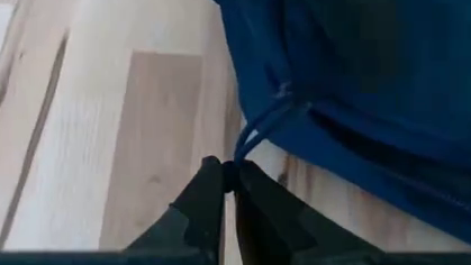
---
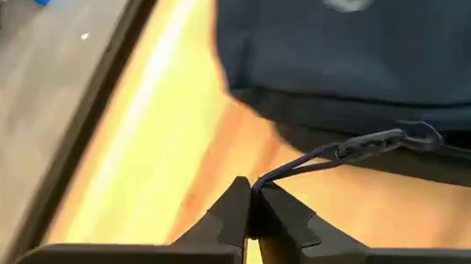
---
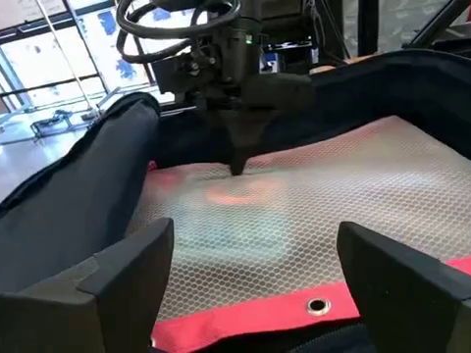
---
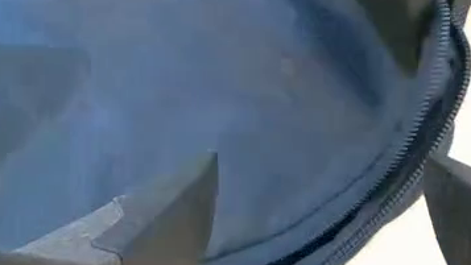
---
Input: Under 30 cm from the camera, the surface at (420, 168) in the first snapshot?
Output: yes
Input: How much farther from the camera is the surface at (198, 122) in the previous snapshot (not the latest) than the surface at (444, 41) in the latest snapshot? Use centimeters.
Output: 24.0 cm
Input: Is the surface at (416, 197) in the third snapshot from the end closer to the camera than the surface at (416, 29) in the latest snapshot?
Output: no
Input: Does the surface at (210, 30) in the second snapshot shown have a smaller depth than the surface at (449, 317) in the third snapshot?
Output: no
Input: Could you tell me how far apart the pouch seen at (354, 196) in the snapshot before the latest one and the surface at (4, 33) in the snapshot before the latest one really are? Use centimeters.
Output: 351.6 cm
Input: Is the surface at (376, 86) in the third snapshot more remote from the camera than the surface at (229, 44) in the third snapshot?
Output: yes
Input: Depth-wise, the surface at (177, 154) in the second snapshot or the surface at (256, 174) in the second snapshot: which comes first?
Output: the surface at (256, 174) in the second snapshot
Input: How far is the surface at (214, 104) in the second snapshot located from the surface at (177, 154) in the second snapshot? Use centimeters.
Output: 6.1 cm
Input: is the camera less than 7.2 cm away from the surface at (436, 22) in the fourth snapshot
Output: no
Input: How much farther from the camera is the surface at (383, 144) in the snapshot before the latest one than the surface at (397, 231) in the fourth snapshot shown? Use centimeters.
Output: 10.7 cm
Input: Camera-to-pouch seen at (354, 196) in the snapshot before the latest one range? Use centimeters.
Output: 28.4 cm
